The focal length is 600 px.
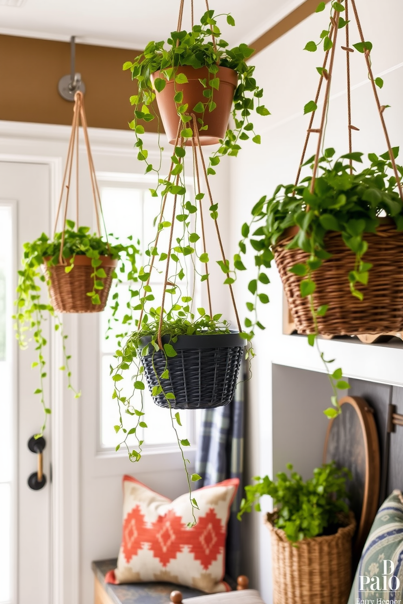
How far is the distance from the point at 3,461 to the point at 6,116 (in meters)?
1.33

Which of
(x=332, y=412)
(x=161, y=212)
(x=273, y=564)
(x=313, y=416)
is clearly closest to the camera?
(x=332, y=412)

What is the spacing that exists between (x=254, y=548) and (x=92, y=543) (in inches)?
25.4

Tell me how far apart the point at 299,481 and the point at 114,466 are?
2.61 ft

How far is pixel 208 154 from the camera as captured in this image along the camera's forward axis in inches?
101

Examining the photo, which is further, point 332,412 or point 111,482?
point 111,482

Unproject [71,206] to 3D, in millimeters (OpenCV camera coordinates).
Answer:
(-507, -375, 2336)

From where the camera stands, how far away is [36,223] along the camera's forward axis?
2396 mm

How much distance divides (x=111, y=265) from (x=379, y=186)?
3.10 ft

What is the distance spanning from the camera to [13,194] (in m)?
2.36

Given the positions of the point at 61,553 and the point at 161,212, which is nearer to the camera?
the point at 161,212

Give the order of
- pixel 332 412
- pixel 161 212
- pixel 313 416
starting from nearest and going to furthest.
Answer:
1. pixel 332 412
2. pixel 161 212
3. pixel 313 416

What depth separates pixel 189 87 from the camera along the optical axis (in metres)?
1.10

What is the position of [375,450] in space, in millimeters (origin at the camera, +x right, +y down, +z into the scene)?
(545, 466, 1871)

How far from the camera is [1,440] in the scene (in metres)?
2.35

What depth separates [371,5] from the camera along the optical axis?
163cm

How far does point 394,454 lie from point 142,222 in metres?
1.36

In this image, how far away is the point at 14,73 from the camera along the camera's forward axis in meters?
2.27

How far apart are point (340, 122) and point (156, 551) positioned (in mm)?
1617

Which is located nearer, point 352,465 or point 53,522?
point 352,465

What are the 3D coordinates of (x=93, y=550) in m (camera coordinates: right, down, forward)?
(-0.43, 0.99, 2.38)

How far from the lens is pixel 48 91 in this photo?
2.32 metres

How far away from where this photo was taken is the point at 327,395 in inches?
89.0
